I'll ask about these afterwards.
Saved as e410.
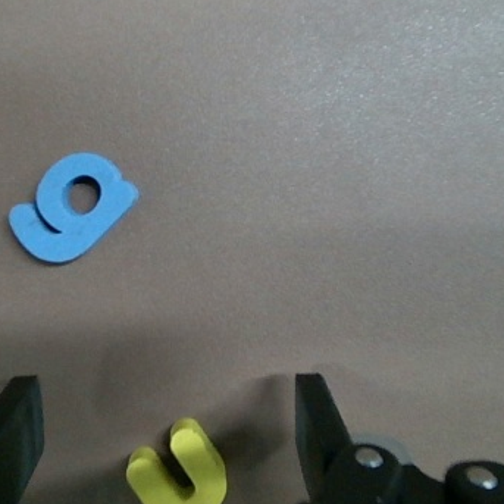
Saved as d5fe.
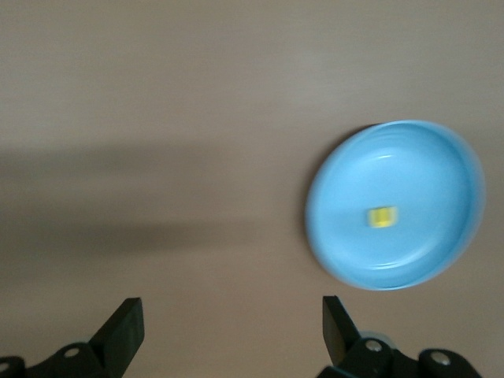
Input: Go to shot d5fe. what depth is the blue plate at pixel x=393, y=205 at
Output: 35.3 cm
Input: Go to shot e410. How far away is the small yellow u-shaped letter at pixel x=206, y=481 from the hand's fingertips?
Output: 2.5 cm
